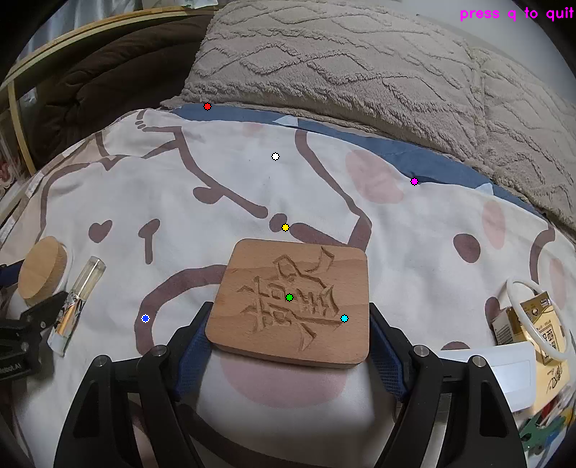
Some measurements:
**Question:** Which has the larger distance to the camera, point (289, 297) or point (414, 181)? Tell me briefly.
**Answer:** Measured from the camera, the farther of point (289, 297) and point (414, 181) is point (414, 181).

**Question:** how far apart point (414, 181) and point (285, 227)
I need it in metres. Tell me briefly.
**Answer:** Between point (414, 181) and point (285, 227), the distance is 0.133 m.

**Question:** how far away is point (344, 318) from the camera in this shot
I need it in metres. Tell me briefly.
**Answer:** The depth of point (344, 318) is 0.092 m.

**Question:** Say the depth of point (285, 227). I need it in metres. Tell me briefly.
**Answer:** Measured from the camera, point (285, 227) is 0.141 m away.

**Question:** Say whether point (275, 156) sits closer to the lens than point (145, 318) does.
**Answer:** No

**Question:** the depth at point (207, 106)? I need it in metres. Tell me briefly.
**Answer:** Point (207, 106) is at a depth of 0.297 m.

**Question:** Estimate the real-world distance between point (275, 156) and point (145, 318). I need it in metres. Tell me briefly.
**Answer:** The vector from point (275, 156) to point (145, 318) has a length of 0.162 m.

